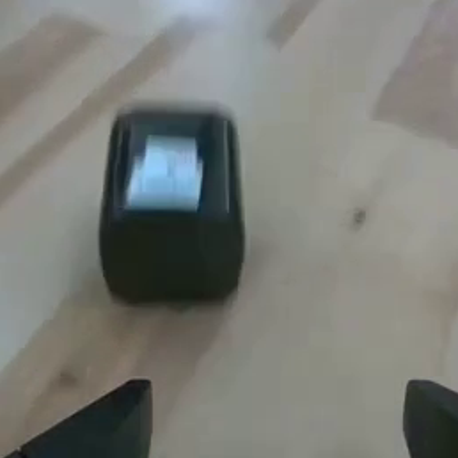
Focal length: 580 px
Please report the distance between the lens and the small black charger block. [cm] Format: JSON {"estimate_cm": 12.3}
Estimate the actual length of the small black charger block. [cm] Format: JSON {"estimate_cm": 4.6}
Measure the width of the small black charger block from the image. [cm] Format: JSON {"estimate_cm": 2.9}
